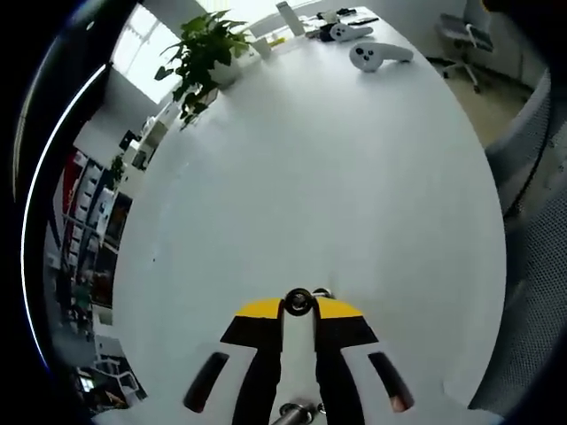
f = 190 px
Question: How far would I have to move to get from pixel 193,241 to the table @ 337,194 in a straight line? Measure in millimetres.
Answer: approx 247 millimetres

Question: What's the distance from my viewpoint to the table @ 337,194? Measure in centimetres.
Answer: Maybe 20.0 centimetres.

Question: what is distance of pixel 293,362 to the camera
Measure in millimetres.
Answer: 150 millimetres.

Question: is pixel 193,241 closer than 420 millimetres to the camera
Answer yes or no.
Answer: yes

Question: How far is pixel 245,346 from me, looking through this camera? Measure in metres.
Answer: Roughly 0.060 metres.

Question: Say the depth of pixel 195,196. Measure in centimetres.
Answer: Around 33.7 centimetres.

